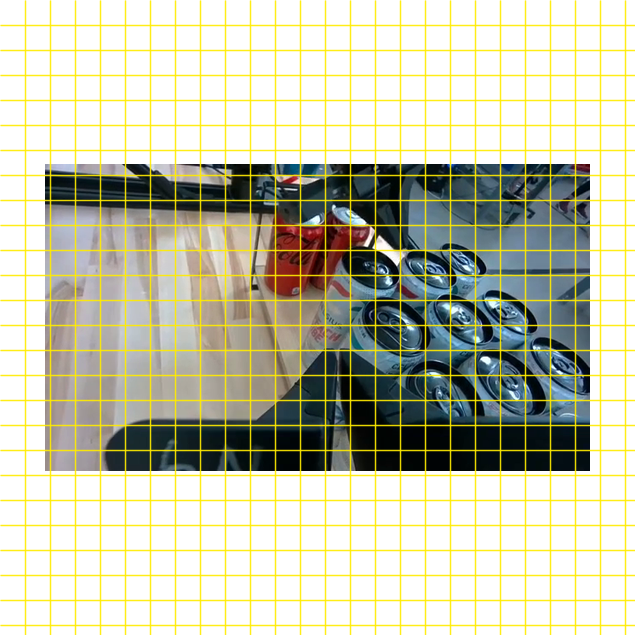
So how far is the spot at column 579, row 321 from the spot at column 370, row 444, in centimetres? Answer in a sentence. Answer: In the real scene, the spot at column 579, row 321 and the spot at column 370, row 444 are separated by 316.4 cm, point to point.
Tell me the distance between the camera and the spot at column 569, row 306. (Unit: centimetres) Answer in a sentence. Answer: The spot at column 569, row 306 is at a depth of 242.3 cm.
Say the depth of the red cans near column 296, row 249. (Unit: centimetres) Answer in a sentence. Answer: The red cans near column 296, row 249 lie at roughly 33.1 cm from the camera.
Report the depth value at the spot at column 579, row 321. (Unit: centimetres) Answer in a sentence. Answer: The scene depth at the spot at column 579, row 321 is 231.7 cm.
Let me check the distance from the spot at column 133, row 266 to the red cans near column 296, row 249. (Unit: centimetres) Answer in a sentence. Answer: The actual distance between the spot at column 133, row 266 and the red cans near column 296, row 249 is close to 27.5 cm.
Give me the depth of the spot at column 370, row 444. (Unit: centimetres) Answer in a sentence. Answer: The range from the camera to the spot at column 370, row 444 is 6.7 cm.
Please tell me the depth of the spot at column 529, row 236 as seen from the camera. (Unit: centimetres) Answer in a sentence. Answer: Along the camera's viewing axis, the spot at column 529, row 236 is 318.4 cm out.
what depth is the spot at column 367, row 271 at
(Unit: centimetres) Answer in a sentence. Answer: Looking through the camera, the spot at column 367, row 271 is about 23.9 cm away.
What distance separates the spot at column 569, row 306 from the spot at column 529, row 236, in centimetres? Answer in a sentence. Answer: The actual distance between the spot at column 569, row 306 and the spot at column 529, row 236 is close to 115.9 cm.
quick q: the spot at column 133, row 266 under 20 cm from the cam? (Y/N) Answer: N
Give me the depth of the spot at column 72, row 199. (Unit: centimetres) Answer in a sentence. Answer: The camera is separated from the spot at column 72, row 199 by 47.4 cm.
